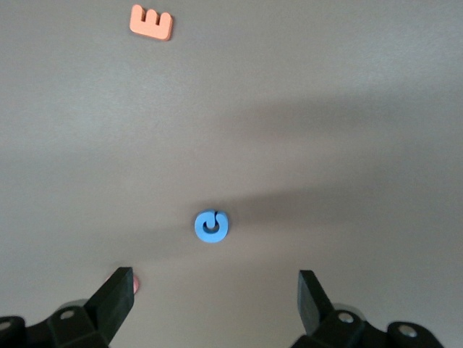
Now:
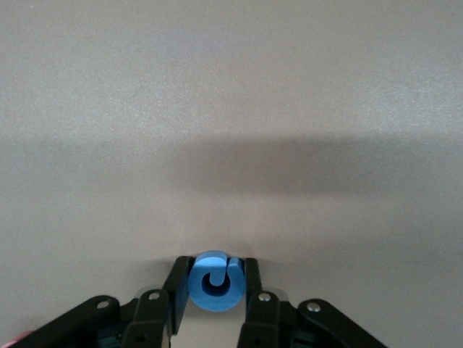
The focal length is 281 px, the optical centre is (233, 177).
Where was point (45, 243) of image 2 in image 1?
[119, 219]
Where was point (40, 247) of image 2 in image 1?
[117, 221]
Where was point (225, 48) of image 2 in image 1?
[202, 92]
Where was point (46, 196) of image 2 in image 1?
[115, 191]
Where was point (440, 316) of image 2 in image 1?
[352, 225]
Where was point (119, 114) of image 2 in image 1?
[149, 139]
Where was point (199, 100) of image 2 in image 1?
[192, 124]
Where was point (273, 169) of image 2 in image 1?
[241, 156]
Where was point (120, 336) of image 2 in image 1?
on the gripper
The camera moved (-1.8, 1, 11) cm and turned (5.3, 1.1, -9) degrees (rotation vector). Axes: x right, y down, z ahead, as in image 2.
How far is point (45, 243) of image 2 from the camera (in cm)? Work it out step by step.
In image 1: (119, 219)
Lens distortion: small
With the camera's turn undone = (119, 219) rotated by (-5.3, -1.1, 9) degrees = (103, 227)
Parallax in x = 103 - 45 = 58 px
Pixels from centre = 103 - 233 = -130 px
Depth = (focal length * move right - pixels from centre * move ahead) / parallax = (281 * (-1.8) - (-130) * 11) / 58 = (-505.8 - (-1430)) / 58 = 924.2 / 58 = 15.9 cm
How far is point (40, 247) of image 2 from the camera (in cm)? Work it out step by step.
In image 1: (117, 221)
Lens distortion: small
With the camera's turn undone = (117, 221) rotated by (-5.3, -1.1, 9) degrees = (101, 229)
Parallax in x = 101 - 40 = 61 px
Pixels from centre = 101 - 233 = -132 px
Depth = (focal length * move right - pixels from centre * move ahead) / parallax = (281 * (-1.8) - (-132) * 11) / 61 = (-505.8 - (-1452)) / 61 = 946.2 / 61 = 15.5 cm
